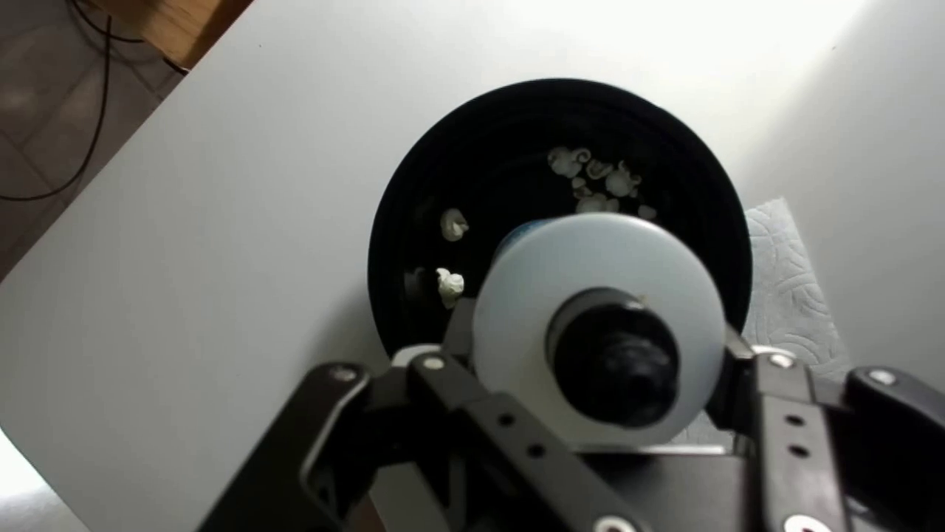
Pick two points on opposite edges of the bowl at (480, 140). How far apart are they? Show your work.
True size ≈ 17.1 cm
Edges: (374, 222), (737, 197)
Size in pixels = sqrt((737 - 374)^2 + (222 - 197)^2) = 364 px
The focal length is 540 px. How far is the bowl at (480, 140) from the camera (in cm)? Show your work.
Depth = focal length * true size / size in pixels = 540 * 17.1 / 364 = 25.4 cm
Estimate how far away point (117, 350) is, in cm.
35.0
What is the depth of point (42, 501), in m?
0.378
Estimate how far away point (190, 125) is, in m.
0.330
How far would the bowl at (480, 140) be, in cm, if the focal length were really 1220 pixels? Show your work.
Depth = focal length * true size / size in pixels = 1220 * 17.1 / 364 = 57.3 cm
